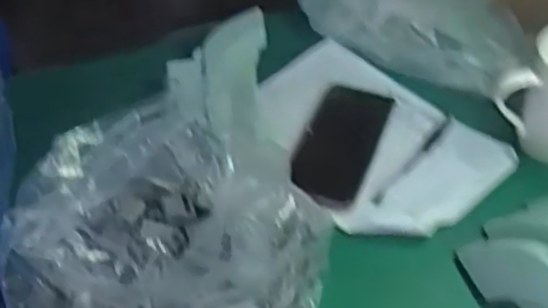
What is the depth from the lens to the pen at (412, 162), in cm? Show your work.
Opposite edges: (449, 118), (373, 204)
Physical size across the line of sight ≈ 11.6 cm
Size in pixels = √((449 − 373)² + (204 − 118)²) = 115 px
Focal length ≈ 690 px
Distance from the camera = focal length × physical size / size in pixels = 690 × 11.6 / 115 = 69.6 cm
